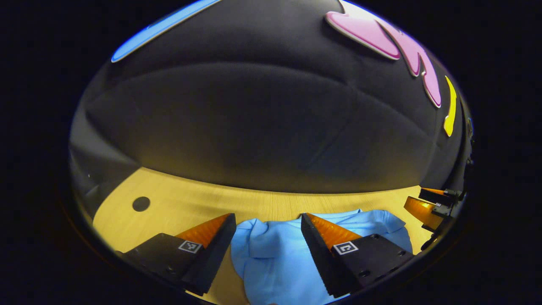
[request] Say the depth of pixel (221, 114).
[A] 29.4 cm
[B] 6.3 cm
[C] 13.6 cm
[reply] C
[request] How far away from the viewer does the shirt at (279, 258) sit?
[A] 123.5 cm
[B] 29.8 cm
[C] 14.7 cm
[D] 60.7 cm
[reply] C
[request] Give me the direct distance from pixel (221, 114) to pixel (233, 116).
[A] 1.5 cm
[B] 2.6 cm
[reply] A
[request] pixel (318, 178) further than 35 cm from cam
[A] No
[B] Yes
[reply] A
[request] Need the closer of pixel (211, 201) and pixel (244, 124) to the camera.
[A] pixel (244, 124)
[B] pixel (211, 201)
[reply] A
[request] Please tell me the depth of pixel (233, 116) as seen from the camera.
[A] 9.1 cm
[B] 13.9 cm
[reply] B
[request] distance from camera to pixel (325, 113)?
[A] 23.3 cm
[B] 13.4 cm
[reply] B
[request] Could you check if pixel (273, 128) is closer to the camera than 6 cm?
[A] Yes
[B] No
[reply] B
